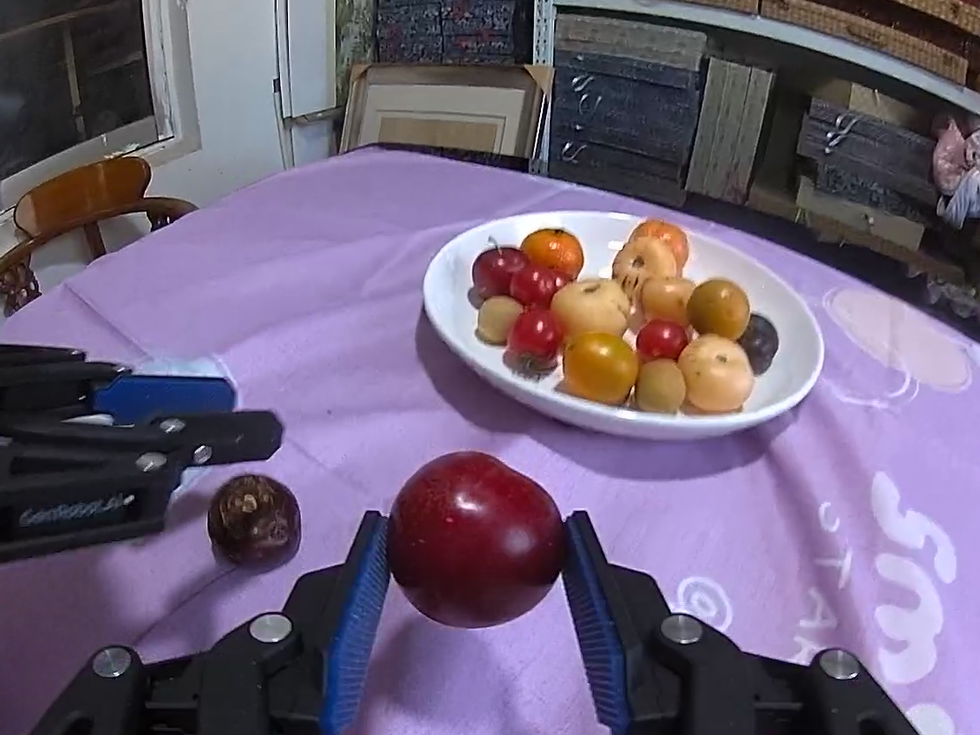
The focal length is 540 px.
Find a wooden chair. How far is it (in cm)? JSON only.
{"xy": [78, 203], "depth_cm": 83.6}
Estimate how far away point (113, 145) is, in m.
1.08
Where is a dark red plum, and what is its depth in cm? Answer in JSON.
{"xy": [477, 539], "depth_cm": 11.2}
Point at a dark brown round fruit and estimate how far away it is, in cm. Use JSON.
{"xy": [254, 522], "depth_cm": 20.4}
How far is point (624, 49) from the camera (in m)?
1.13
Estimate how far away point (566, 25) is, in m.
1.17
